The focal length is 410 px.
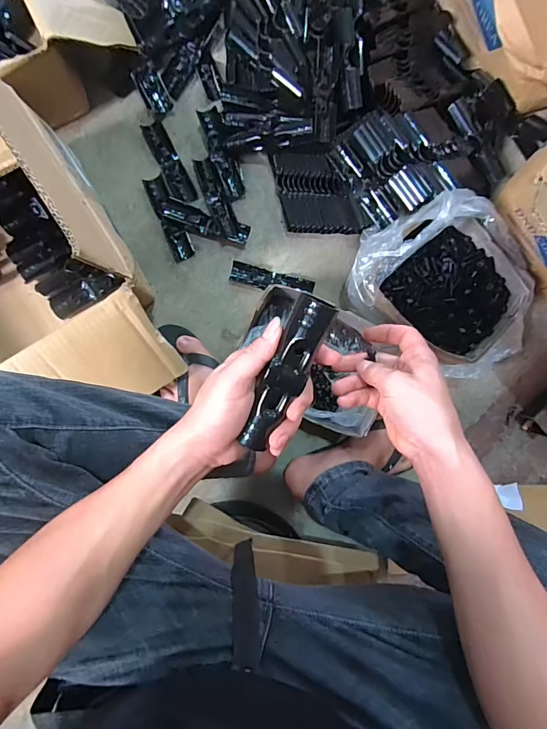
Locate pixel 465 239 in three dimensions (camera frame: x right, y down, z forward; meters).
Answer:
(0.279, -0.181, 0.597)

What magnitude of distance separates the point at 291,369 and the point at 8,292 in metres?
0.530

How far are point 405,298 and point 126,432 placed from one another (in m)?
0.413

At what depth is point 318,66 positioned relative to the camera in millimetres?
577

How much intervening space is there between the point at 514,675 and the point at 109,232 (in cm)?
57.8

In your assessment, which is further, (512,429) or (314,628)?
(512,429)

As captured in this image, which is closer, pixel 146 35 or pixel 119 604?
pixel 119 604

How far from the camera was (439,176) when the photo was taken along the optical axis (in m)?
0.549

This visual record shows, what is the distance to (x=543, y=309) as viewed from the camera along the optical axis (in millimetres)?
653

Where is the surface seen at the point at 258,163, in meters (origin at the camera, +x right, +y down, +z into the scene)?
(-0.023, -0.305, 0.632)

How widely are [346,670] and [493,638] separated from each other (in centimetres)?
14.3

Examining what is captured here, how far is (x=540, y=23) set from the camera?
1.687ft

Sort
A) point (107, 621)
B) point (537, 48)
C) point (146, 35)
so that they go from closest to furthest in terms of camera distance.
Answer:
point (107, 621) → point (537, 48) → point (146, 35)

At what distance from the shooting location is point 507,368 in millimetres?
660

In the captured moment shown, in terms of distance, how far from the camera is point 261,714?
296mm

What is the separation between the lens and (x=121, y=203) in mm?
636

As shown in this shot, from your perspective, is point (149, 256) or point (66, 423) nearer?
point (66, 423)

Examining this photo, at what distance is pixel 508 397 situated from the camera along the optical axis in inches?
26.02

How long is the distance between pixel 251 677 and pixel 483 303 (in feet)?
1.779

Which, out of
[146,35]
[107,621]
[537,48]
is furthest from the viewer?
[146,35]

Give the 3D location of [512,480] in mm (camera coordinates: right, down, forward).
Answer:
(372, 181, 636)

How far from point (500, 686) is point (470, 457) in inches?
6.33

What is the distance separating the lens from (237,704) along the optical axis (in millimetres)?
300
